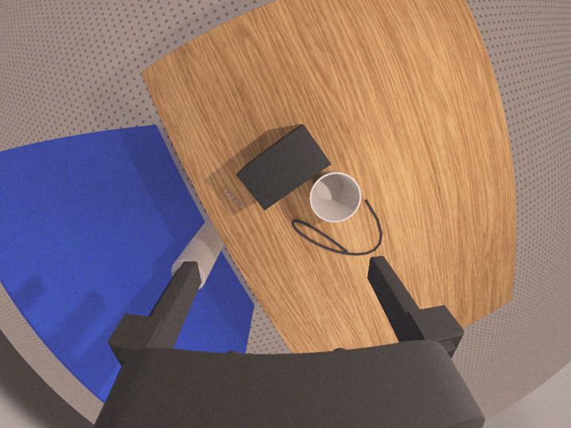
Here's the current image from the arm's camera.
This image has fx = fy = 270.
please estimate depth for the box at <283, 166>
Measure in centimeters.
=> The depth is 43.0 cm.
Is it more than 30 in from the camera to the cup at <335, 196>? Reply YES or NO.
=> NO
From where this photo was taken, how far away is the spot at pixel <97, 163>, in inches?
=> Around 25.2 in.
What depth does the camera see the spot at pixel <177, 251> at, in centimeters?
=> 90.6 cm.
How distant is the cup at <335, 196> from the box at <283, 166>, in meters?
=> That's roughly 0.158 m.
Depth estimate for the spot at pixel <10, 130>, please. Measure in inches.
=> 40.7 in.
